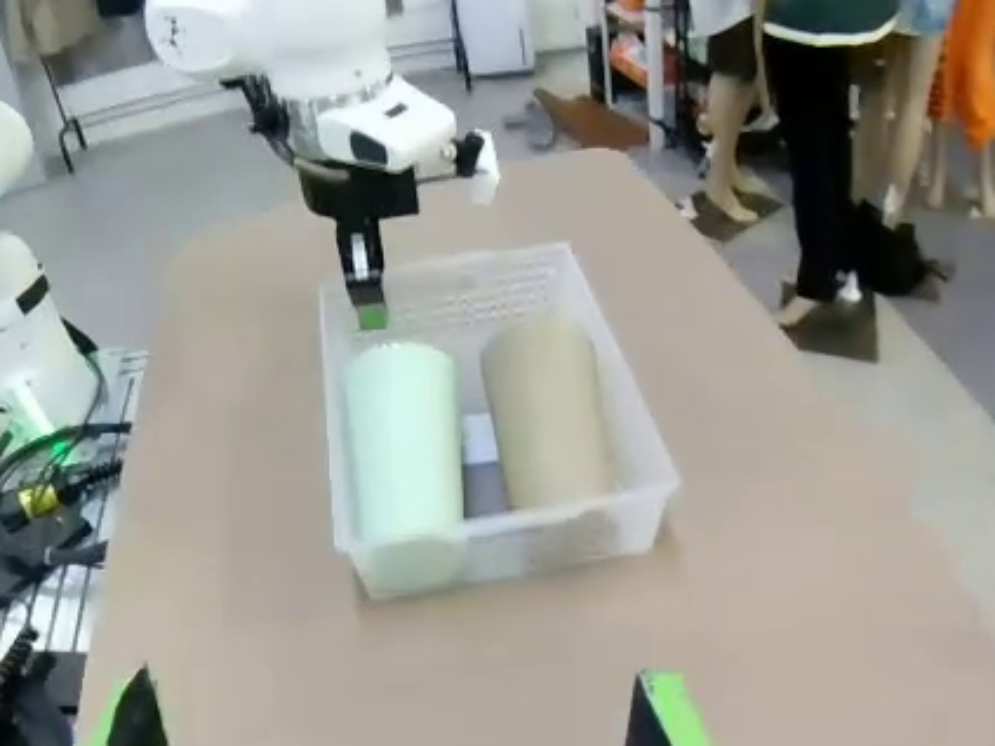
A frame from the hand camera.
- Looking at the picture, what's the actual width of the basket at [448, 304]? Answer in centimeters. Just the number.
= 21.4
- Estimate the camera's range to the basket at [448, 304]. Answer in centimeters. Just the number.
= 72.7
